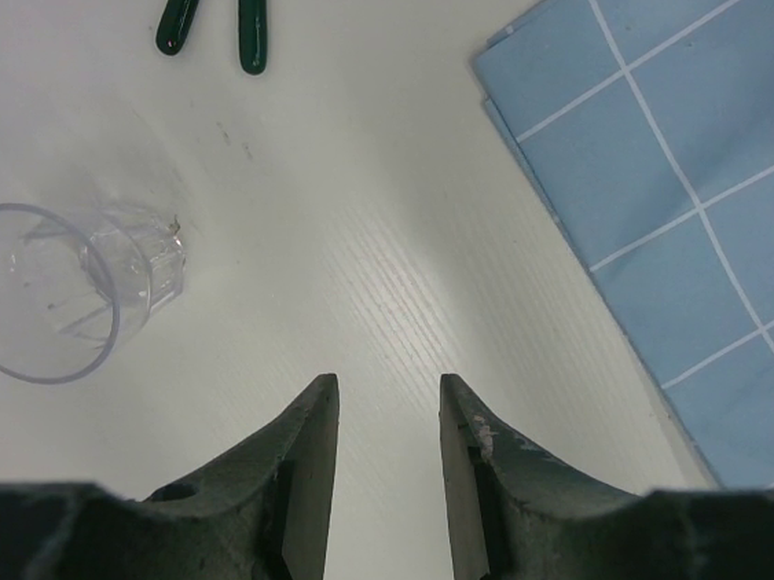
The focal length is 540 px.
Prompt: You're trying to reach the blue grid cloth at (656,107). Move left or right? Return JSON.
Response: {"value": "right"}

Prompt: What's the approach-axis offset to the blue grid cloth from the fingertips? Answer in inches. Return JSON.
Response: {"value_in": 6.9}

